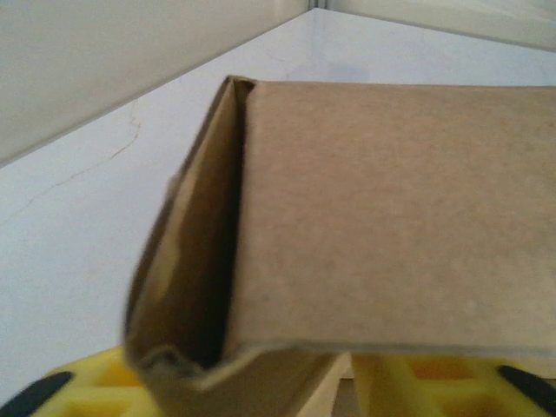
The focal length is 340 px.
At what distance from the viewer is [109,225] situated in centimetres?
24.8

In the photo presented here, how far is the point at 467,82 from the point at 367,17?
304mm

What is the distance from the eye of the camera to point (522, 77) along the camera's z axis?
42.5 centimetres

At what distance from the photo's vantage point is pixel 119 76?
0.392 metres

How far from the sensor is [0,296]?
0.677ft

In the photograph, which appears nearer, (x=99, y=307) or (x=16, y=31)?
(x=99, y=307)

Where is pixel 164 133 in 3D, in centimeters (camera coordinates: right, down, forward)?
(-11.1, -7.3, 33.3)

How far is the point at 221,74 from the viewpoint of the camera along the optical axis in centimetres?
42.7

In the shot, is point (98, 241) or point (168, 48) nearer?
point (98, 241)

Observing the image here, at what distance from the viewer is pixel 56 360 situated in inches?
7.08

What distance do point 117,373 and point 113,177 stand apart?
0.251 metres

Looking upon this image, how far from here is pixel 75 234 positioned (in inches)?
9.52

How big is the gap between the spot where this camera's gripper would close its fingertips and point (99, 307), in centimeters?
15.5

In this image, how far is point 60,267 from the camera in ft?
0.728

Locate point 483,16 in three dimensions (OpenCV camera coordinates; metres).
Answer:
(0.335, -0.314, 0.553)

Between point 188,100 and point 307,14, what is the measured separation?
13.90 inches

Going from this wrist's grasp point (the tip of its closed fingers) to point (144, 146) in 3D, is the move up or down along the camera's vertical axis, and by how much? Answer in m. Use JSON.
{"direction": "up", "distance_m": 0.092}

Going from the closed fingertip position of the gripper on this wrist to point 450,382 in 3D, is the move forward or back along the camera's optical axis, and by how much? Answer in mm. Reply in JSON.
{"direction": "back", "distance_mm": 34}

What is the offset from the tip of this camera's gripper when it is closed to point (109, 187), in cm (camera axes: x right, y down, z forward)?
(-13.9, -5.2, 18.4)

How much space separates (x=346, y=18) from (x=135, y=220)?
52.8cm

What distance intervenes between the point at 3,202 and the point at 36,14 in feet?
0.570

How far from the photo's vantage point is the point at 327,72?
433 millimetres

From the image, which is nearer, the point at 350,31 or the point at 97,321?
the point at 97,321

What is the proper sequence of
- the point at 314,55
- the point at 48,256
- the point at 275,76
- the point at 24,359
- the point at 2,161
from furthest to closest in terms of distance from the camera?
the point at 314,55 → the point at 275,76 → the point at 2,161 → the point at 48,256 → the point at 24,359

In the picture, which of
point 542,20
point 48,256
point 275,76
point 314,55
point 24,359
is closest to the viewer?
point 24,359

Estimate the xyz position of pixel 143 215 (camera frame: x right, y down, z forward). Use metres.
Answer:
(-0.101, 0.005, 0.256)

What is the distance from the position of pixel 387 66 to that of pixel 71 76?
0.373 meters
